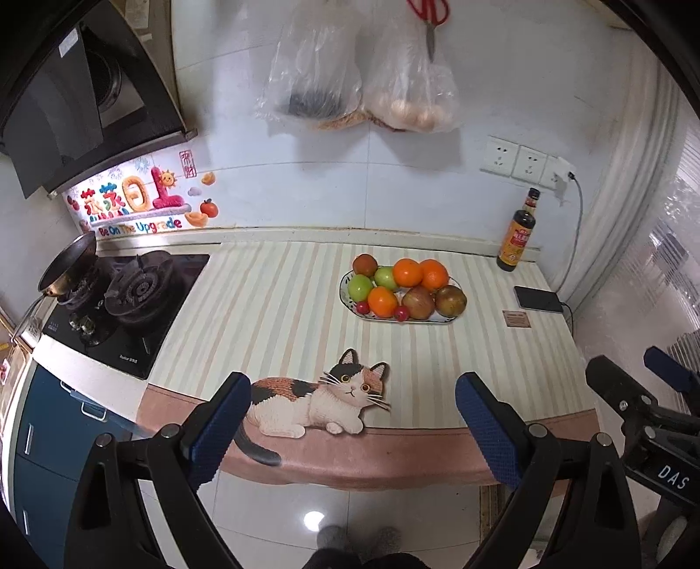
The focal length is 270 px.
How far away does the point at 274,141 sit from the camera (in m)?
0.526

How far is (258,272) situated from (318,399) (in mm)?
369

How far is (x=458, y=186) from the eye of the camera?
583 millimetres

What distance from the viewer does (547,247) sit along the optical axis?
0.675 m

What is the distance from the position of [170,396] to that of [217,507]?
0.862m

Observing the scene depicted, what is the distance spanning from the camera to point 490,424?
79 mm

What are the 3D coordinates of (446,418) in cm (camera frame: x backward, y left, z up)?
(-41.4, -16.5, -21.0)

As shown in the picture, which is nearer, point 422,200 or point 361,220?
point 422,200

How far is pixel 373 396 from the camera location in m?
0.446

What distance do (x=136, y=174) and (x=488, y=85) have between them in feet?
3.164

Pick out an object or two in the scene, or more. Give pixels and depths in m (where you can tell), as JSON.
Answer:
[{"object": "cat-shaped mat", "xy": [315, 401], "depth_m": 0.438}, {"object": "oval plate", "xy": [442, 320], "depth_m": 0.542}, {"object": "pan", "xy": [70, 263]}, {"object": "gas stove", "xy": [127, 298], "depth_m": 0.551}]

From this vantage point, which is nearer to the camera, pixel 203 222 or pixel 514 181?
pixel 514 181

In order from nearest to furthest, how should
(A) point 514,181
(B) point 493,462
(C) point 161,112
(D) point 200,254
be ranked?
1. (B) point 493,462
2. (C) point 161,112
3. (A) point 514,181
4. (D) point 200,254

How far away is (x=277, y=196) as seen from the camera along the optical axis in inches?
25.26

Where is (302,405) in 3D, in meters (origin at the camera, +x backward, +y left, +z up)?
(-0.432, 0.084, -0.187)

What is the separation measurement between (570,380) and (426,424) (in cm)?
37.5

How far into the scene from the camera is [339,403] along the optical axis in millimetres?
436

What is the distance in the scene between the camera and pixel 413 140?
0.510 metres
